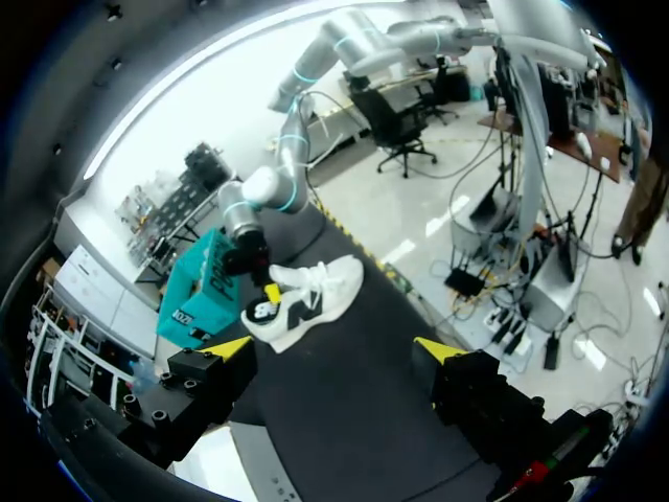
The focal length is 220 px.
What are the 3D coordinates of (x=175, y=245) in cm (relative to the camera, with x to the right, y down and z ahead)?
(-255.4, -18.3, 285.7)

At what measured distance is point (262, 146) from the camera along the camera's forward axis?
2796mm

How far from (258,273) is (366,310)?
9.88 inches

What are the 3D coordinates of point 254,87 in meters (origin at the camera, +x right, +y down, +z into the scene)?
(-1.133, -2.384, 2.279)

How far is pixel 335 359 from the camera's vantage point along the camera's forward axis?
0.410 meters

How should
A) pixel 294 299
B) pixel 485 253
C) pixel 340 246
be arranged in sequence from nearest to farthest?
1. pixel 294 299
2. pixel 340 246
3. pixel 485 253

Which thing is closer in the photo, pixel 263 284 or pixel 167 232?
pixel 263 284

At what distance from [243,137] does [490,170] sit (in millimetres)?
3071

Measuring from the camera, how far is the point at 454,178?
1722mm

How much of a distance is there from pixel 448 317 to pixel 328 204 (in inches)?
68.81

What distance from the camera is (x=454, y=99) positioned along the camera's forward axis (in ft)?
9.931

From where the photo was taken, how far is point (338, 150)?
338.2 centimetres

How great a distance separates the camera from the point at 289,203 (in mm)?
569

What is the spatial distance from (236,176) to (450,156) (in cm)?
266.8

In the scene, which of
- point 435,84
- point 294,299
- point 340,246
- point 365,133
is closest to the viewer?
point 294,299

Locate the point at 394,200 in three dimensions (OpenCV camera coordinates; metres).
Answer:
(0.534, -0.506, 1.887)

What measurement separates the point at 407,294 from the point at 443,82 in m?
3.472

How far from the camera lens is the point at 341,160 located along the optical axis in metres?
3.051

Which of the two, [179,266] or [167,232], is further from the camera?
[167,232]

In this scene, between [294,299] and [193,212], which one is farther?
[193,212]

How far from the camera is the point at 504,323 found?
2.460 ft

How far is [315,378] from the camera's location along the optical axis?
1.305 feet

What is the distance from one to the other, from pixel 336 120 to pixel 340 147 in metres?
0.482
